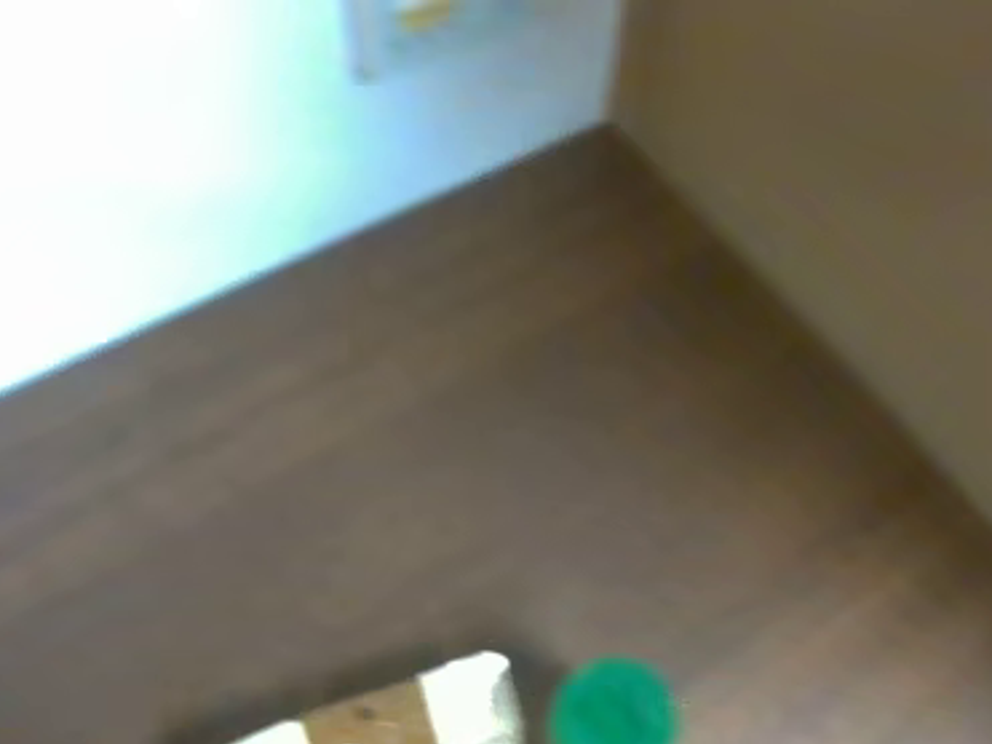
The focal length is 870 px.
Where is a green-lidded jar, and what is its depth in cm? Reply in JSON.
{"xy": [610, 710], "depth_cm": 45.3}
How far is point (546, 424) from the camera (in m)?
0.620
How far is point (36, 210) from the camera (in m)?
0.486
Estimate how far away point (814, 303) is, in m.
0.681
